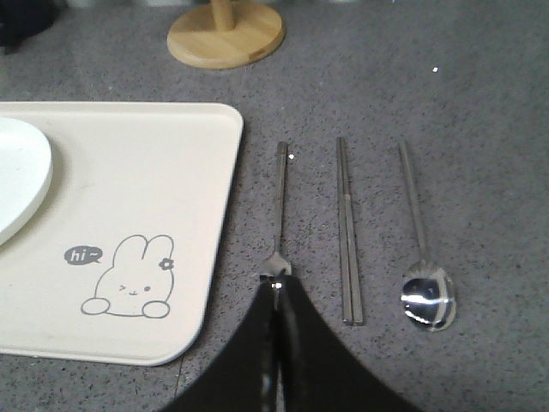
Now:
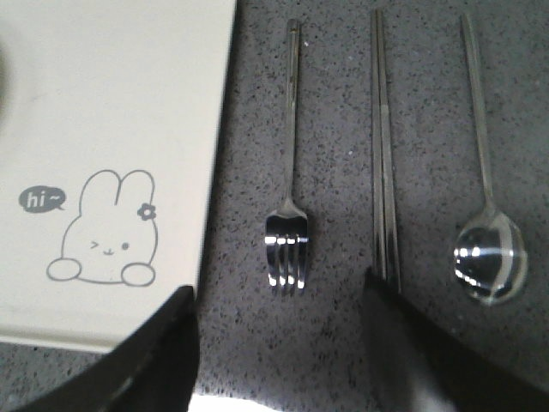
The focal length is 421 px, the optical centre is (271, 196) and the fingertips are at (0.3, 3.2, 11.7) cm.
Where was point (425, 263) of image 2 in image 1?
[381, 301]
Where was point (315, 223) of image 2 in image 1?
[297, 273]
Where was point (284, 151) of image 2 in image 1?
[274, 223]
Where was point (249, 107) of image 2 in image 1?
[248, 195]
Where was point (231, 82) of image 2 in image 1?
[236, 179]
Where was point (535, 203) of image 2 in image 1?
[460, 260]
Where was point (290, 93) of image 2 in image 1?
[279, 187]
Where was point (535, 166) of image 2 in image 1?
[458, 236]
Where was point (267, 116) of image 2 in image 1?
[262, 200]
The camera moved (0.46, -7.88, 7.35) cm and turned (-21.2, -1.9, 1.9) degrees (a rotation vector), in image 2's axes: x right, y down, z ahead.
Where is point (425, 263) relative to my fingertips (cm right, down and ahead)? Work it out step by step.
Match in image 1: (381, 301)
Lens distortion: small
Without the rotation = (381, 301) rotated by (21.2, 1.9, -1.9) degrees = (395, 139)
Shift in y = 139 − 263 = -124 px
Pixels from centre = 139 − 196 = -57 px
Depth = (focal length × move down − pixels from centre × move ahead) / shift = (421 × (-7.88) − (-57) × 7.35) / (-124) = (-3317.48 − (-418.95)) / (-124) = -2898.53 / (-124) = 23.4 cm
Right of the camera = (x − centre x) × depth / focal length = (425 − 271) × 23.4 / 421 = 8.6 cm
Down from the camera = (y − centre y) × depth / focal length = (263 − 196) × 23.4 / 421 = 3.7 cm
Offset = (right, down, depth) − fingertips = (8.6, 3.7, 23.4) − (0.3, 3.2, 11.7) = (8.3, 0.5, 11.7) cm
Is that point where the fingertips would close? no
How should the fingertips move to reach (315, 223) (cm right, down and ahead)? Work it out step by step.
Match in image 1: (297, 273)
Lens distortion: small
Without the rotation = (297, 273) rotated by (21.2, 1.9, -1.9) degrees = (311, 114)
Shift in y = 114 − 223 = -109 px
Pixels from centre = 114 − 196 = -82 px
Depth = (focal length × move down − pixels from centre × move ahead) / shift = (421 × (-7.88) − (-82) × 7.35) / (-109) = (-3317.48 − (-602.7)) / (-109) = -2714.78 / (-109) = 24.9 cm
Right of the camera = (x − centre x) × depth / focal length = (315 − 271) × 24.9 / 421 = 2.6 cm
Down from the camera = (y − centre y) × depth / focal length = (223 − 196) × 24.9 / 421 = 1.6 cm
Offset = (right, down, depth) − fingertips = (2.6, 1.6, 24.9) − (0.3, 3.2, 11.7) = (2.3, -1.6, 13.2) cm
Is that point where the fingertips would close? no
